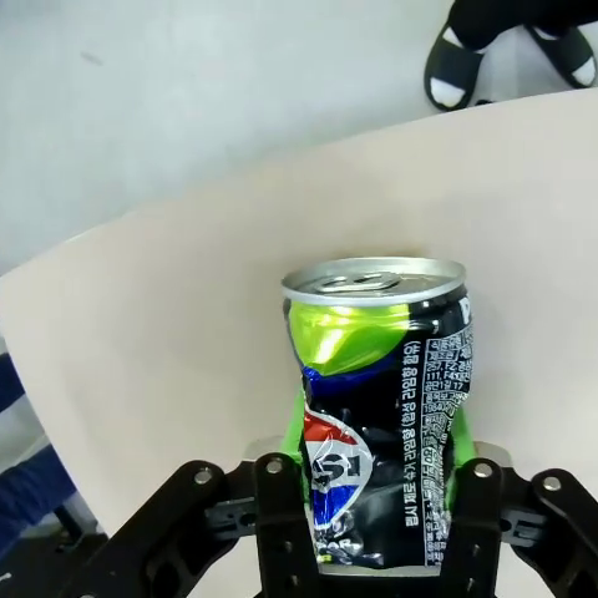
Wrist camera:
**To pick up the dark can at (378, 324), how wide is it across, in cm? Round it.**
About 4 cm, judging by the image.

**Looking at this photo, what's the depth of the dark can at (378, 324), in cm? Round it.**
Depth: 11 cm.

